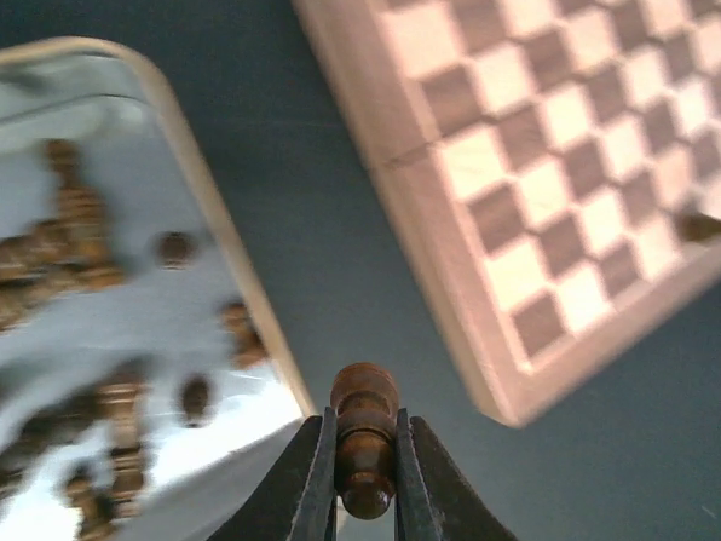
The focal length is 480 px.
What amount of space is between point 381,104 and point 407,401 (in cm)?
14.3

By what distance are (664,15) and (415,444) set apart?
0.983 ft

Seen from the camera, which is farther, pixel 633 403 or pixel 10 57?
pixel 633 403

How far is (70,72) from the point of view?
17.5cm

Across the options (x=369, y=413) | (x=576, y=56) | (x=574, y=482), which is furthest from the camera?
(x=574, y=482)

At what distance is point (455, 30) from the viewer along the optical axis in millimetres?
216

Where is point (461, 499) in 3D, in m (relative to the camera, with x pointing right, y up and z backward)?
(0.013, -0.029, -0.060)

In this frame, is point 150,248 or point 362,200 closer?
point 150,248

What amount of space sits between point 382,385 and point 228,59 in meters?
0.162

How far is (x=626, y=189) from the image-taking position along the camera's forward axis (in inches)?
10.09

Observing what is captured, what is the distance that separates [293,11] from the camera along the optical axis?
214 mm

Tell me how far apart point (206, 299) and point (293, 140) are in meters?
0.081

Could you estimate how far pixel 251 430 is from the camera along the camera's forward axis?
0.689ft

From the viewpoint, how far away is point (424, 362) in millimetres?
243

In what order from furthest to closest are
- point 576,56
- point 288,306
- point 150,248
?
point 576,56 > point 288,306 > point 150,248

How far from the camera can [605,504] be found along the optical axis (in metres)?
0.292

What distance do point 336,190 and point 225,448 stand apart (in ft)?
0.415

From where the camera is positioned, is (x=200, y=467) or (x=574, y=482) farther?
(x=574, y=482)

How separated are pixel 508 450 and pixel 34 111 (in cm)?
27.4

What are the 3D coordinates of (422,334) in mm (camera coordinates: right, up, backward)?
(32, -33, -243)

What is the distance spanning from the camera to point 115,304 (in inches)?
7.45

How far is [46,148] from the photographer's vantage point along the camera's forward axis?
0.571ft

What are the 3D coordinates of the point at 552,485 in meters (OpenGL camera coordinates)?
(0.114, -0.127, -0.276)
